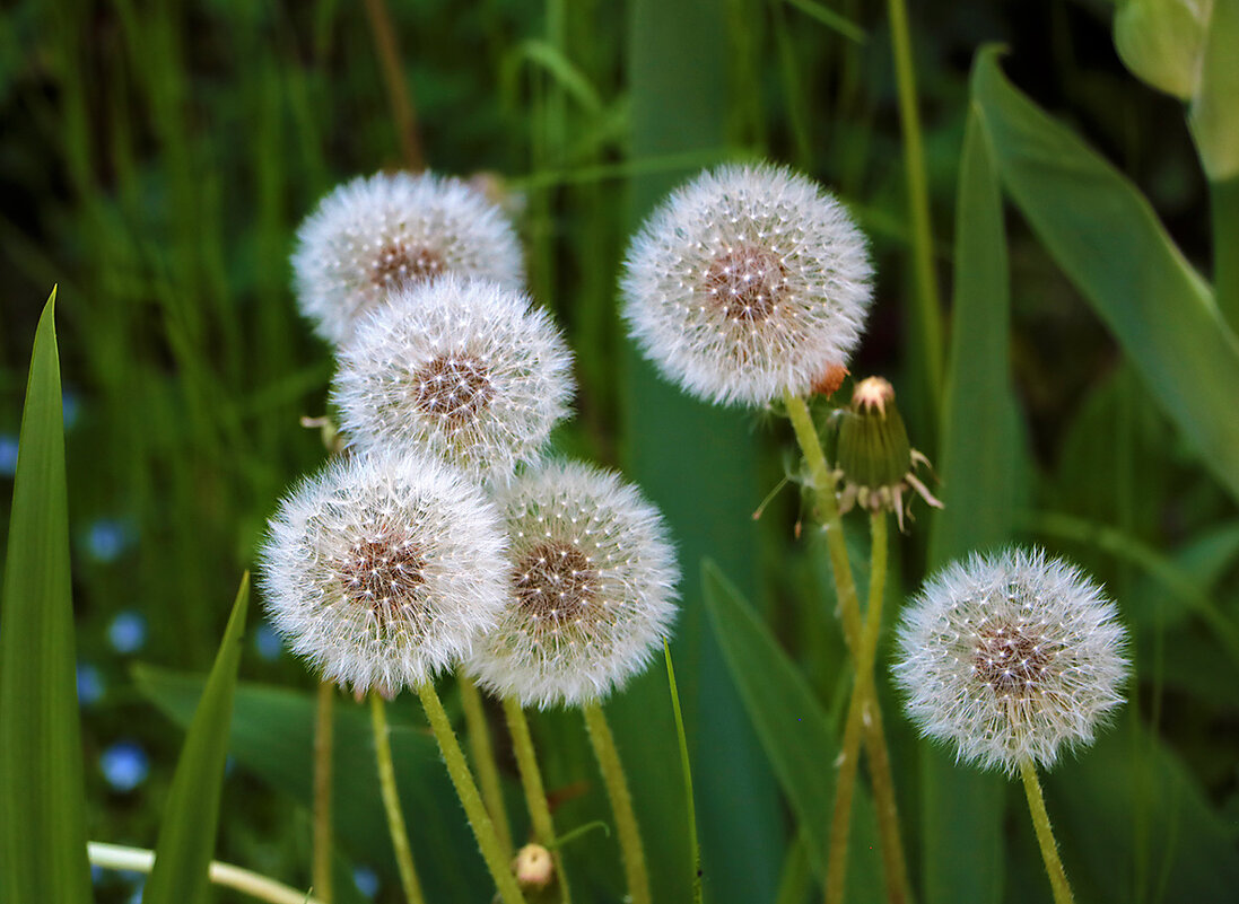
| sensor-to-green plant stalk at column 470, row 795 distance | 11.8 inches |
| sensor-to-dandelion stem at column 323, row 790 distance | 14.6 inches |
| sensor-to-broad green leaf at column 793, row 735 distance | 14.5 inches |
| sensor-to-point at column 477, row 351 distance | 12.4 inches |
